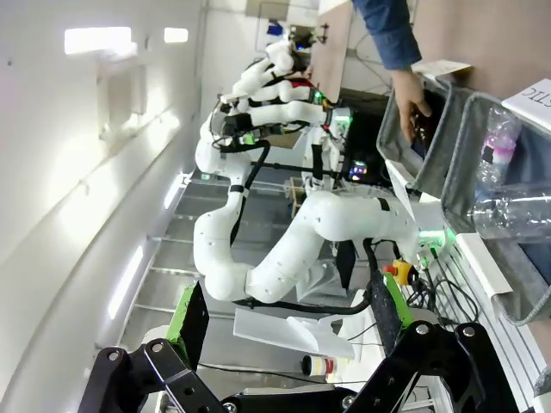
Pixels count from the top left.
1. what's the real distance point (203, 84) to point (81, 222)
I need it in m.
3.68 m
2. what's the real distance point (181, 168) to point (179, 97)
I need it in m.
1.14 m
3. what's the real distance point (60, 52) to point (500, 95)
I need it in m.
2.29 m
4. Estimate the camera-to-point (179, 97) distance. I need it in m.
4.13 m
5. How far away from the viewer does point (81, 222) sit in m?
2.06 m
